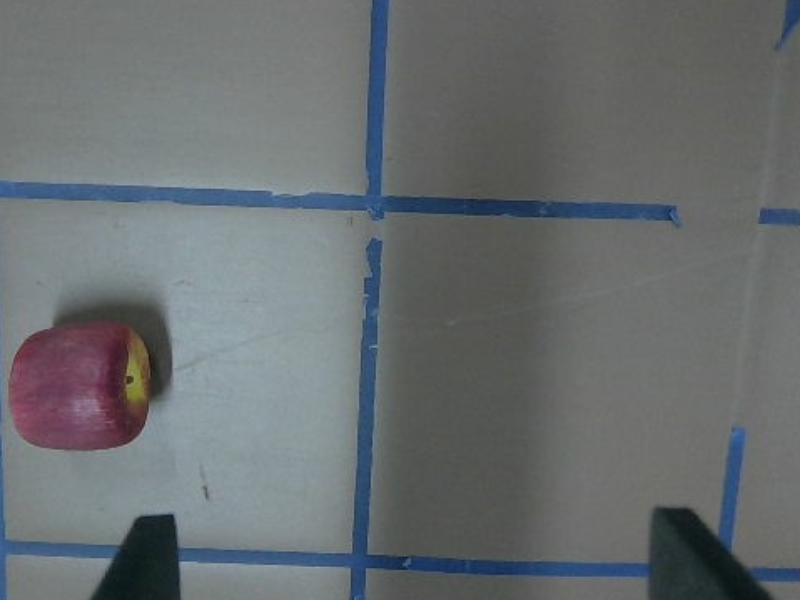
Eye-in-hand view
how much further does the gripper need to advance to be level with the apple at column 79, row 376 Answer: 27 cm
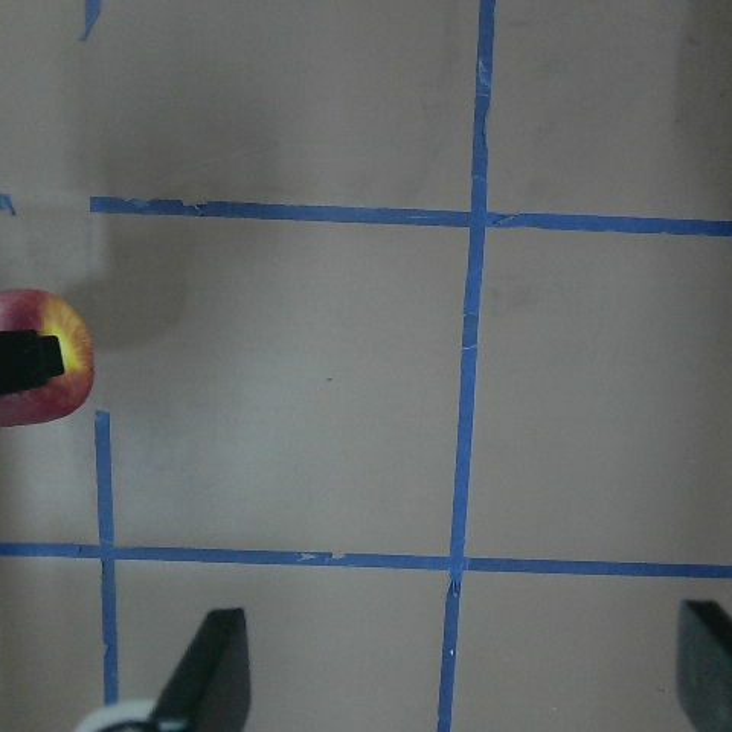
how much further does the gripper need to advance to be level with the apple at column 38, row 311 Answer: 23 cm
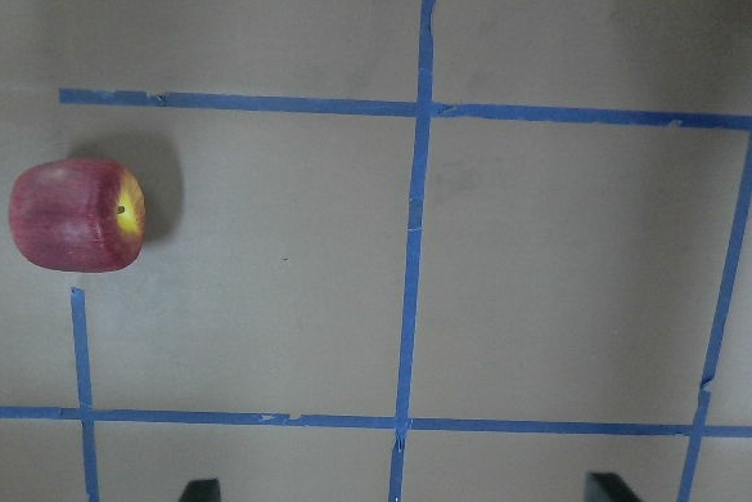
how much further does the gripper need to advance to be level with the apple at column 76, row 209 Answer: 21 cm
